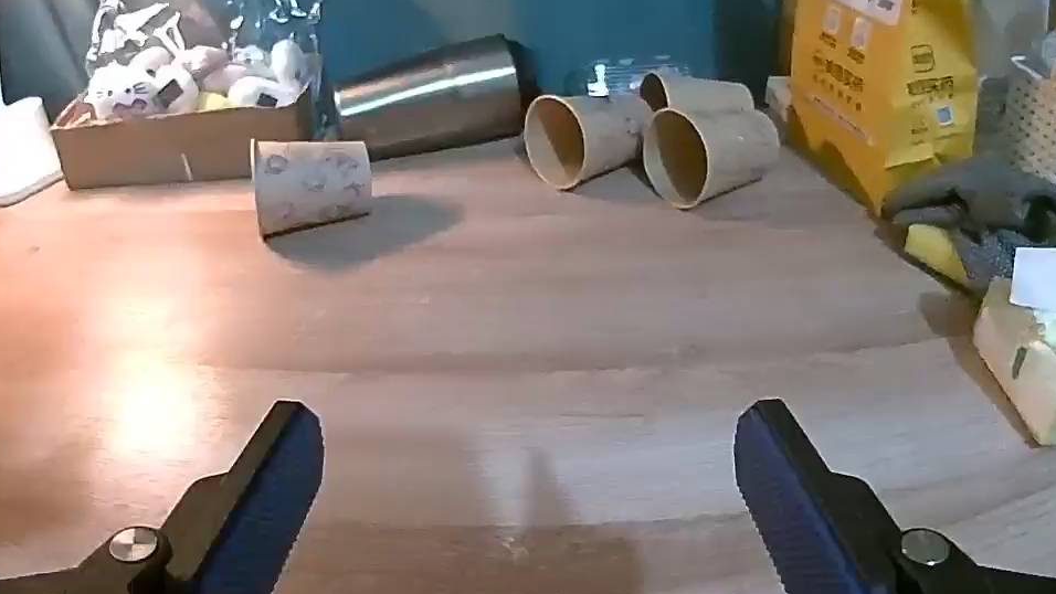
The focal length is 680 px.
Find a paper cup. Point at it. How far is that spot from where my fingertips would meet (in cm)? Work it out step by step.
Where the fingertips would meet: at (534, 414), depth ≈ 12.9 cm
Paper cup: at (578, 138), depth ≈ 53.2 cm
Ahead = object depth - fingertip depth = 53.2 - 12.9 = 40.3 cm
Right of the fingertips ≈ 3.7 cm
Down from the fingertips ≈ -10.5 cm
Distance = sqrt(ahead^2 + right^2 + down^2) = sqrt(40.3^2 + 3.7^2 + (-10.5)^2) = 41.8 cm
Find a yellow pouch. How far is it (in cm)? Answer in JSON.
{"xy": [884, 83], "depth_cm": 41.4}
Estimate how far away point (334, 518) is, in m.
0.27
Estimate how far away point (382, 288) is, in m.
0.42
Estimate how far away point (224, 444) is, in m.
0.30
